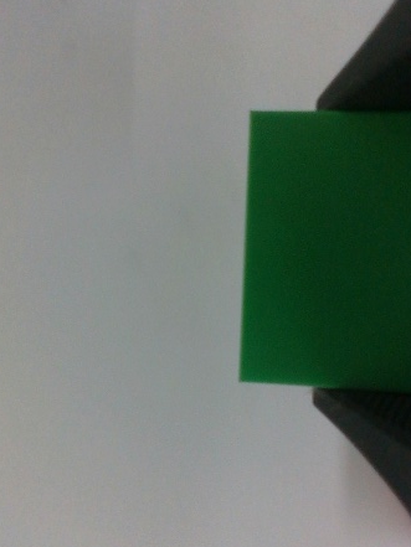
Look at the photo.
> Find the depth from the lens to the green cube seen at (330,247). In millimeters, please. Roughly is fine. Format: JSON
{"value_mm": 100}
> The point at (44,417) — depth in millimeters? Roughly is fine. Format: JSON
{"value_mm": 345}
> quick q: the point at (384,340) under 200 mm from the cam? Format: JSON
{"value": true}
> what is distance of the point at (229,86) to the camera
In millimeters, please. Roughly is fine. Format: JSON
{"value_mm": 317}
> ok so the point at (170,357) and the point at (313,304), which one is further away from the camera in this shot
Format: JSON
{"value": "point at (170,357)"}
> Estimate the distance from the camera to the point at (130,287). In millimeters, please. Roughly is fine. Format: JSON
{"value_mm": 332}
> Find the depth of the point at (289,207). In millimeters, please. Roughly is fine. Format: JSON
{"value_mm": 101}
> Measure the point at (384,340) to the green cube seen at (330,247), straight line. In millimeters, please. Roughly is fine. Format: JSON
{"value_mm": 19}
